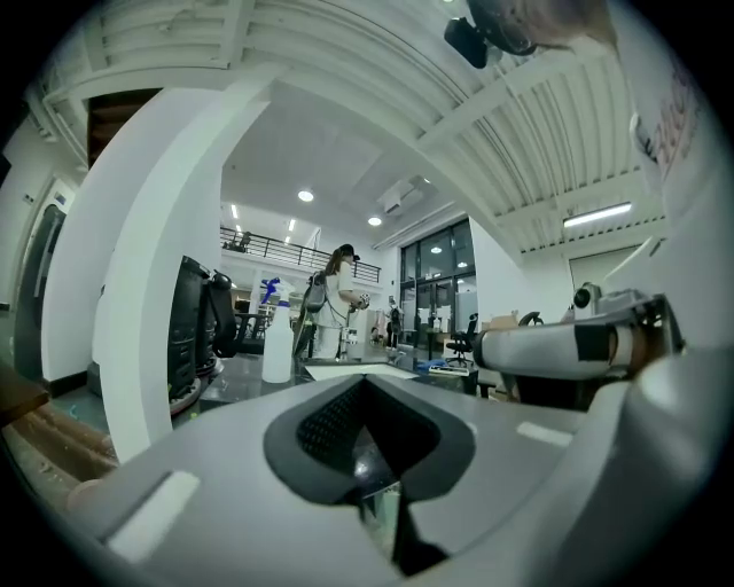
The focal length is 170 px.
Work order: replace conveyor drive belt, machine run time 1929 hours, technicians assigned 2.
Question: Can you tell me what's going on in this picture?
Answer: A fisheye view past a gripper shows a bright, white-walled workspace with a person in a dark cap, a table with things on it, office chairs and an upper level with a railing.

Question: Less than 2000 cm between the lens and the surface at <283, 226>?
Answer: Yes.

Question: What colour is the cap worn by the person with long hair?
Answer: Black

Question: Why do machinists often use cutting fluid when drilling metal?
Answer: It cools and lubricates the cut, which helps the drill bit last longer.

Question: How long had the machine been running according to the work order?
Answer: The machine's run time was 1929 hours.

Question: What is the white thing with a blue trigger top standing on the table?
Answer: A spray bottle

